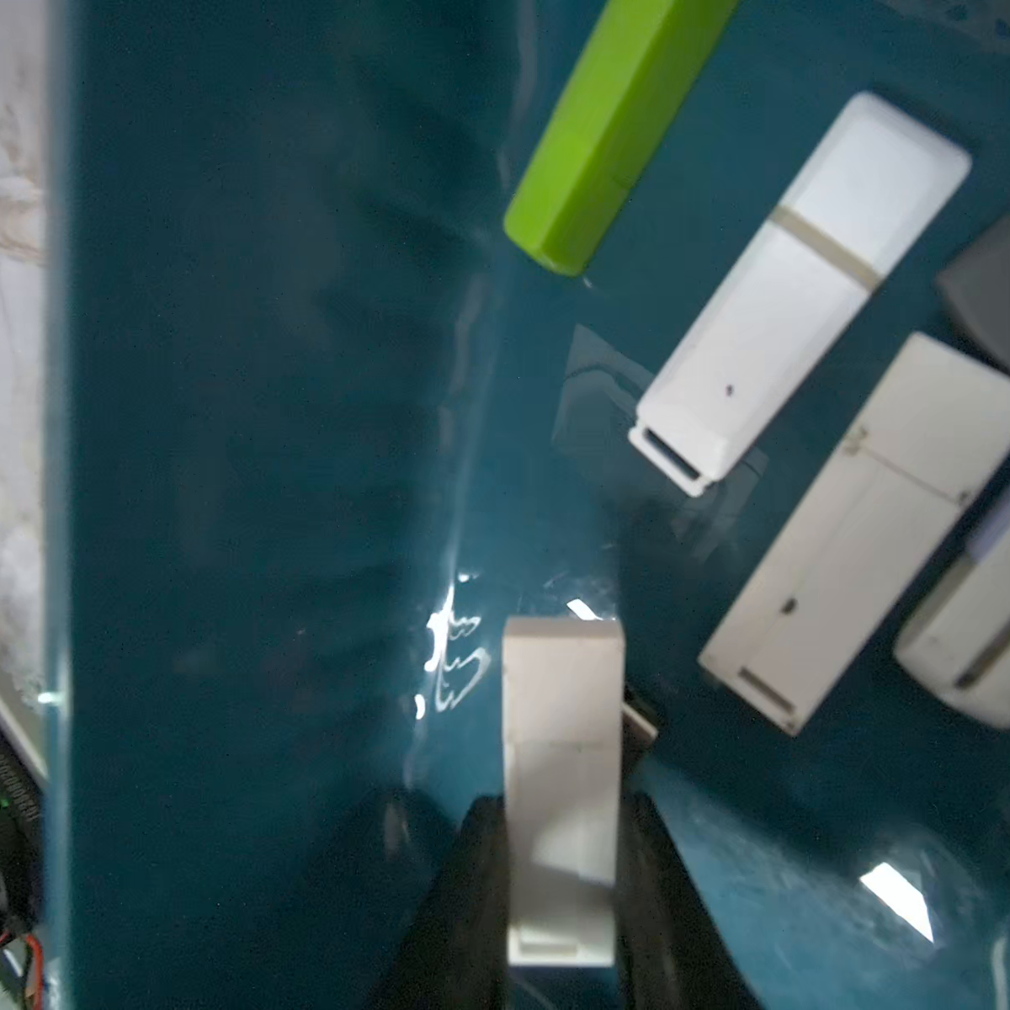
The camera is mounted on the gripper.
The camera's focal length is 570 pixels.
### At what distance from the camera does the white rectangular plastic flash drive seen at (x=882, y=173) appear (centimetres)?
7.5cm

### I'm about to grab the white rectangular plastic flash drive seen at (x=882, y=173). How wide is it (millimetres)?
18mm

